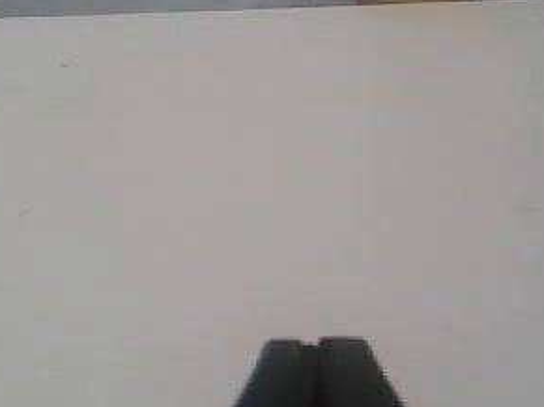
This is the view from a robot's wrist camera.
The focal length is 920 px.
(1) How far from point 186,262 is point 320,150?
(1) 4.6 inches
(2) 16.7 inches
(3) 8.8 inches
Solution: (1) 4.6 inches
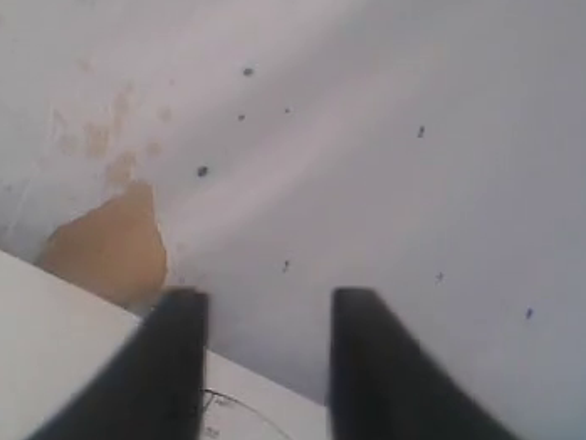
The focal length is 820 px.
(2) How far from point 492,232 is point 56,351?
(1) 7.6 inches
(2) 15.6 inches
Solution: (2) 15.6 inches
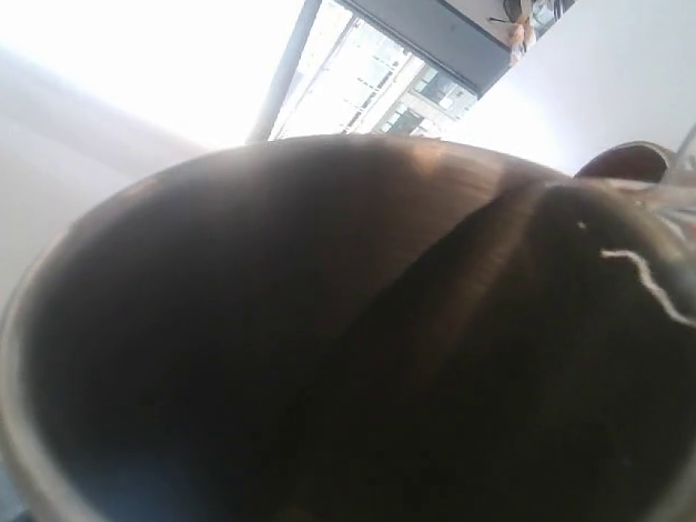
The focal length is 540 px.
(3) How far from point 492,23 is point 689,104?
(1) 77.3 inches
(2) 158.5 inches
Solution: (1) 77.3 inches
